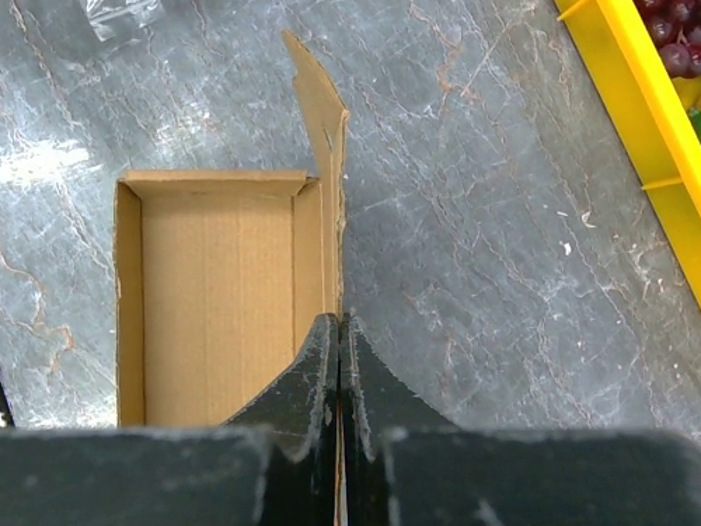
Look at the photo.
Where along the depth axis is pixel (x=482, y=105), counting from the camera? No need to be exact.
Approx. 353 mm.
More than 200 mm between the camera and pixel (x=499, y=25)?
Yes.
Estimate depth: pixel (x=656, y=246). No need to be exact.
Approx. 378 mm.
Quick one: depth of pixel (x=98, y=394)? No need to be exact.
Approx. 307 mm.
What is the distance between the camera and pixel (x=560, y=180)? No need to be exact.
Approx. 364 mm.
From this vantage point, how far off is pixel (x=419, y=422)? No need to be exact.
Approx. 80 mm.
Depth to pixel (x=4, y=324), please. No need to be exact.
Approx. 297 mm.
